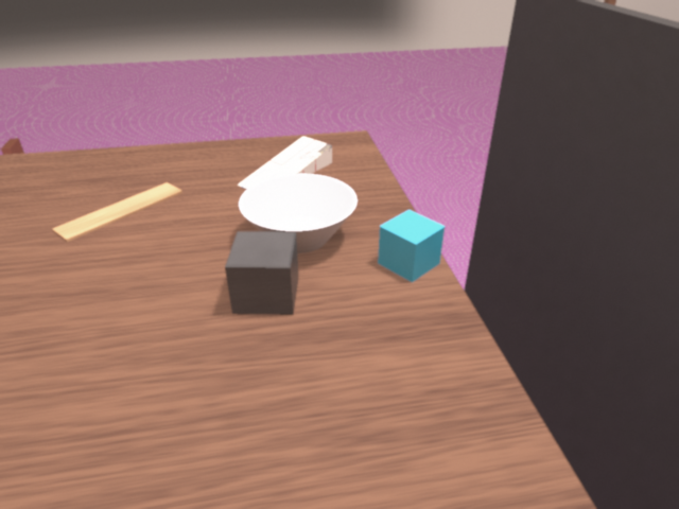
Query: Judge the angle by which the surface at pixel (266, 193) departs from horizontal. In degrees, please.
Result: 57
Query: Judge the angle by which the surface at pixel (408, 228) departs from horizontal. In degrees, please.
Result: 0
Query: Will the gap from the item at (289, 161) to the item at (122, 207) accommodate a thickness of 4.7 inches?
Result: No.
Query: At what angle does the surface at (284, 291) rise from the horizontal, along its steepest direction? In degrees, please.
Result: 90
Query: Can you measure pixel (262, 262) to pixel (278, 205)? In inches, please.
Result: 5.6
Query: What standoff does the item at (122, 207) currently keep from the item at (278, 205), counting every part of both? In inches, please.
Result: 4.8
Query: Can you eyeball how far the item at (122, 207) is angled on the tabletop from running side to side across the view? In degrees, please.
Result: 50
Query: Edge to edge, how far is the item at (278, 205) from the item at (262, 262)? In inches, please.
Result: 0.4
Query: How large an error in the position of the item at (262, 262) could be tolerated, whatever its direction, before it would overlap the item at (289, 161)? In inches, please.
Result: 5.9
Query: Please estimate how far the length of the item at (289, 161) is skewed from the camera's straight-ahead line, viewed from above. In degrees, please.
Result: 39
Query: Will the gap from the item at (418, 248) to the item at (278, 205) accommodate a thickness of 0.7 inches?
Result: Yes.
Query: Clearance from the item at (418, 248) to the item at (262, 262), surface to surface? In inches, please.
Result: 2.9
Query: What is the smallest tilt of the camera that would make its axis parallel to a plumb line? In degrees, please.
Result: 55
